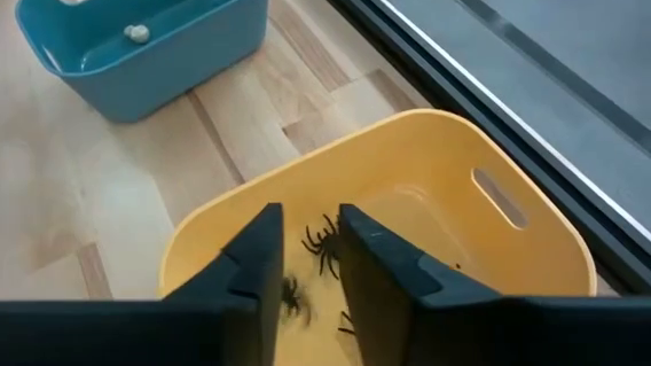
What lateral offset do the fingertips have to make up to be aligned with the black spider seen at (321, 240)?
Right: 0.4 inches

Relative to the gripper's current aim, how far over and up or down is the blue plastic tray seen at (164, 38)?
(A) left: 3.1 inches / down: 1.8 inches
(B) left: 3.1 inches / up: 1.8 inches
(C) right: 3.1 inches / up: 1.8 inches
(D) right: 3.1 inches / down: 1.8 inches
(B)

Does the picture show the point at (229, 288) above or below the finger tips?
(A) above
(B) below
(B)

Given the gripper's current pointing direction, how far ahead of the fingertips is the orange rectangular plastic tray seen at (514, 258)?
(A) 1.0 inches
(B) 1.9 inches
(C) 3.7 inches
(B)

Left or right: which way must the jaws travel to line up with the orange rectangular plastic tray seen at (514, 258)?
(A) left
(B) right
(B)

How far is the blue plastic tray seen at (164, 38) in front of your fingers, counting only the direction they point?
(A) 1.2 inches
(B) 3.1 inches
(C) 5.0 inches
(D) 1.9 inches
(C)

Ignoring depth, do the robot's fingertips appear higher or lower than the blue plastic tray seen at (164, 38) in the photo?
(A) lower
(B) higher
(A)

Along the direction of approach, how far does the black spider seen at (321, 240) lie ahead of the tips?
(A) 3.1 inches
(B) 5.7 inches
(A)

